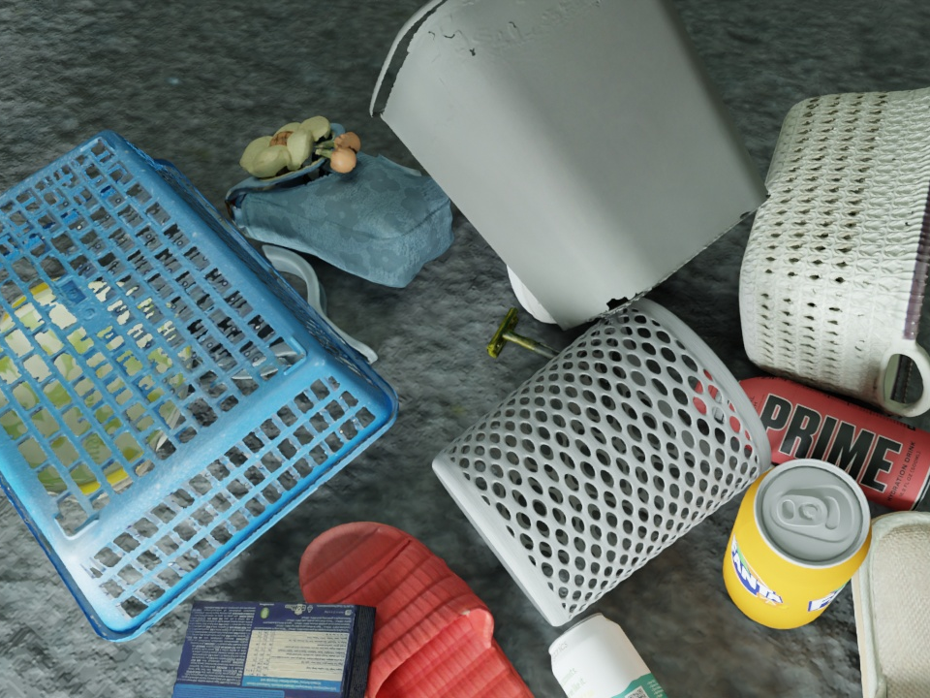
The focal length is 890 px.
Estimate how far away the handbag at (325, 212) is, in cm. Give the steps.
Endpoints: (242, 180), (443, 253)
Actual size: about 18.5 cm
Size in the image = sqrt((443 - 242)^2 + (253 - 180)^2) = 214 px
Depth = focal length * actual size / size in the image = 890 * 18.5 / 214 = 76.9 cm
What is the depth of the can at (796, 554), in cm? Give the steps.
Endpoints: (796, 459), (796, 628)
Actual size: about 11.1 cm
Size in the image = 628 - 459 = 169 px
Depth = focal length * actual size / size in the image = 890 * 11.1 / 169 = 58.5 cm
